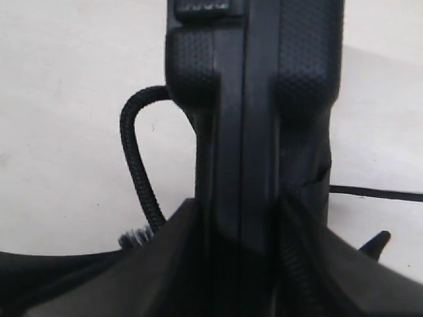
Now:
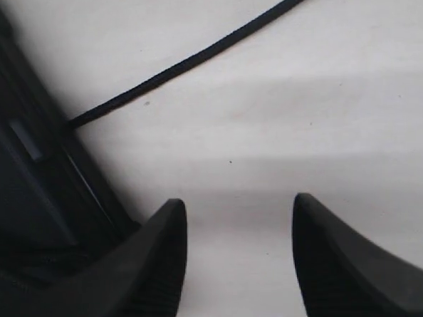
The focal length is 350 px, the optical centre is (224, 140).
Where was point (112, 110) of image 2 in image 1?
[336, 194]
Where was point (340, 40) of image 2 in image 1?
out of view
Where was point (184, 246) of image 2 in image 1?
on the gripper
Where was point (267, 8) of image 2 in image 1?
out of view
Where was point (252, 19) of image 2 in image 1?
out of view
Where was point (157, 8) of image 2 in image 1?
[403, 140]
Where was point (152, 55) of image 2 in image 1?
[385, 170]
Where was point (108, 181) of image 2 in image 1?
hidden
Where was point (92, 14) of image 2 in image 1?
[352, 124]
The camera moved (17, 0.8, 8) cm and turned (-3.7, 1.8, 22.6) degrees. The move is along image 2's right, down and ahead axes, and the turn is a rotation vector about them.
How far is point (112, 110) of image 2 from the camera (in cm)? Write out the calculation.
Match in image 1: (336, 194)
Lens distortion: small
Without the rotation = (336, 194) rotated by (3.7, -1.8, -22.6) degrees = (331, 127)
Parallax in x = 331 - 112 = 219 px
Pixels from centre = 331 - 224 = 107 px
Depth = (focal length · move right - pixels from centre · move ahead) / parallax = (350 · 17 - 107 · 8) / 219 = (5950 - 856) / 219 = 5094 / 219 = 23.3 cm
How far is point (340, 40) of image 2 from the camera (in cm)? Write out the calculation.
Match in image 1: out of view, so can't triangulate
Depth by eye ≈ 20.9 cm
